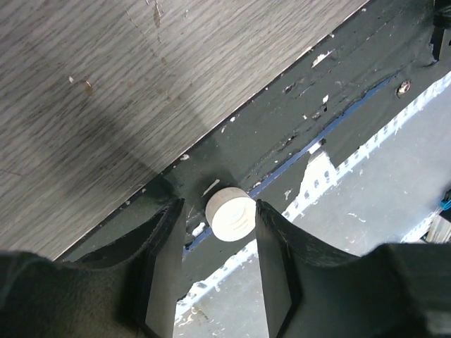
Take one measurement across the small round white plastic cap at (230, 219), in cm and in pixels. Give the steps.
True span: about 3.5 cm
Edge pixels: (230, 187), (230, 241)
Span in the image = 241 - 187 = 54 px
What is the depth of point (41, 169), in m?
0.106
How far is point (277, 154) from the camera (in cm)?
17.7
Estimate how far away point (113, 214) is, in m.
0.137
